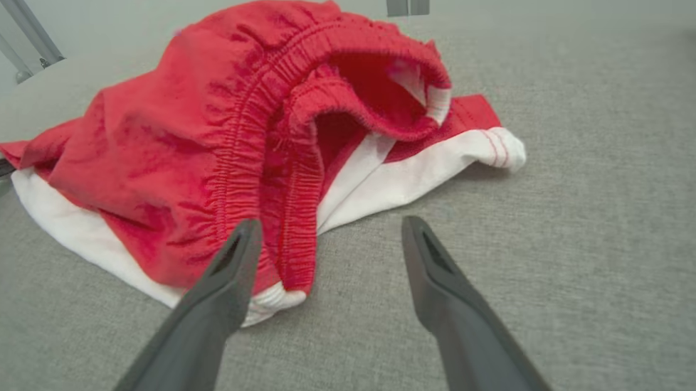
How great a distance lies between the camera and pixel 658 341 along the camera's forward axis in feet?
0.415

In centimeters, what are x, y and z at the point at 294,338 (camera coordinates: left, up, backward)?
(2.3, -6.0, -14.5)

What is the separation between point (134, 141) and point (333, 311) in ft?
0.392

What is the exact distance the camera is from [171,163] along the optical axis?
0.496 ft

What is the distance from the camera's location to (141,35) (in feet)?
2.722

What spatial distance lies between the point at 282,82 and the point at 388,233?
0.279 feet

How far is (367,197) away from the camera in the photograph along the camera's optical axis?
17.9cm

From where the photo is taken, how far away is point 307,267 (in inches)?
6.11

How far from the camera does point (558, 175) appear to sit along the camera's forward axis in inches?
7.04

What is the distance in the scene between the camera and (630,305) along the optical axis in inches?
5.32

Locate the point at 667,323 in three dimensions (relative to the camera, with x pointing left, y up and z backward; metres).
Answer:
(-0.114, -0.046, -0.129)

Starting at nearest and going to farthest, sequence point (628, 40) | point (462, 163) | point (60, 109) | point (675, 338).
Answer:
point (675, 338) < point (462, 163) < point (628, 40) < point (60, 109)

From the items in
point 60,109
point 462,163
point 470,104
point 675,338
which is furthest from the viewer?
point 60,109

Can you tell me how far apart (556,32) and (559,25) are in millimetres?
13

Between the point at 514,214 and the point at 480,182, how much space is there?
0.92 inches

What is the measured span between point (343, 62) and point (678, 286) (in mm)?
161

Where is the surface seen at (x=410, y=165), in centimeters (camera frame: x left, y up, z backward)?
(-3.1, 1.5, -18.3)

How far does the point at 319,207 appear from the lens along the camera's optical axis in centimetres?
17.4

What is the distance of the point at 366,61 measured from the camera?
168 mm

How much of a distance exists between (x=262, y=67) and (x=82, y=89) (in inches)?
13.33

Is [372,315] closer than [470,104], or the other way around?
[372,315]

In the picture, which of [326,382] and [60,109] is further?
[60,109]
